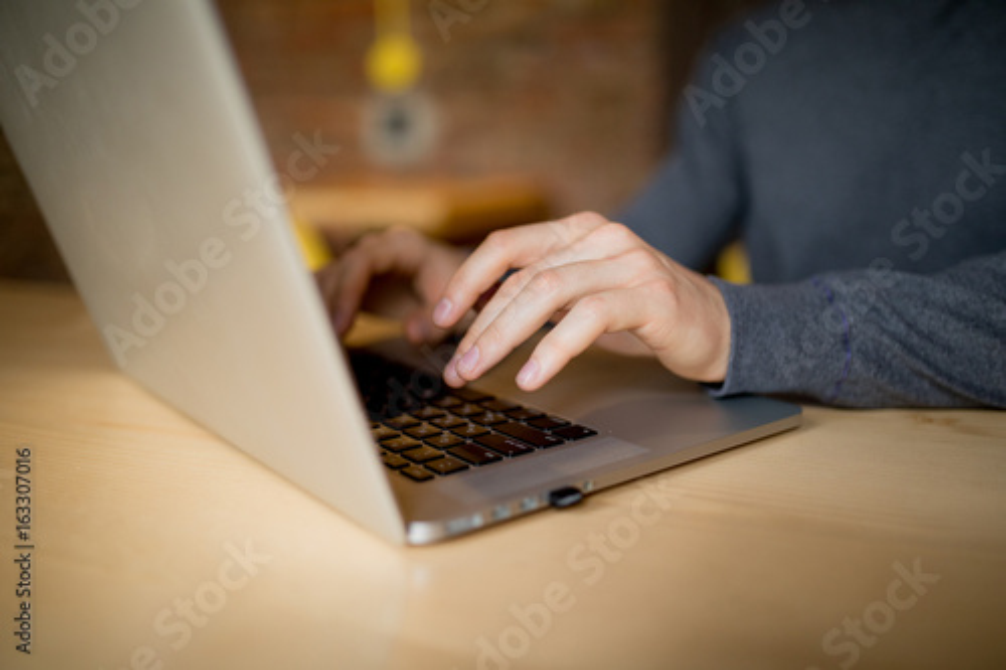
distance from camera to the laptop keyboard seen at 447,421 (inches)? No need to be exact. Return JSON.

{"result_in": 29}

